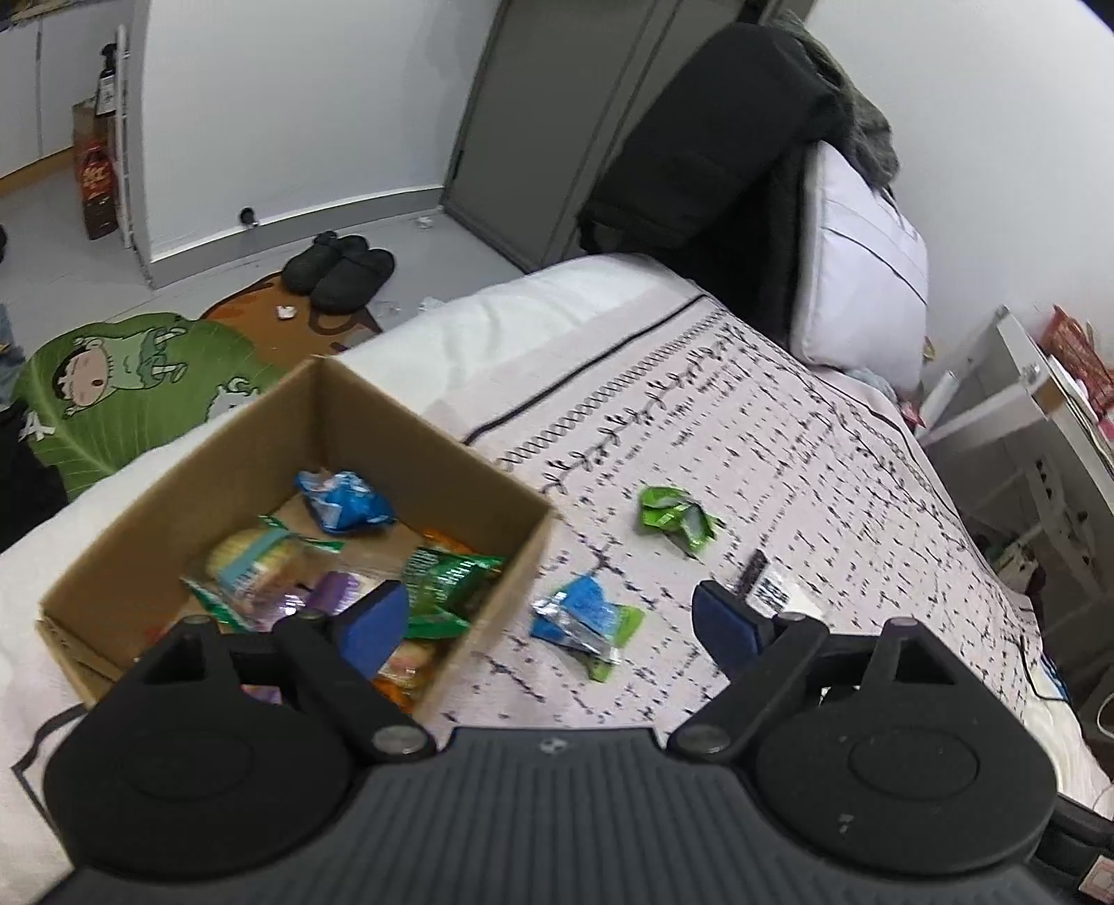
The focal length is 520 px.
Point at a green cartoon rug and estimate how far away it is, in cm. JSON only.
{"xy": [140, 390], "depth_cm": 73.4}
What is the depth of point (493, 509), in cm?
24.7
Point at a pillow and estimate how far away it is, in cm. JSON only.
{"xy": [864, 272], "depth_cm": 51.6}
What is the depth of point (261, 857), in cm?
3.5
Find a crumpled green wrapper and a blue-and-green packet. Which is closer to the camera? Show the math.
Crumpled green wrapper: at (672, 517), depth ≈ 33.6 cm
Blue-and-green packet: at (585, 624), depth ≈ 27.0 cm
Comparison: 27.0 < 33.6
Answer: blue-and-green packet
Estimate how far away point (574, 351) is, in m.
0.437
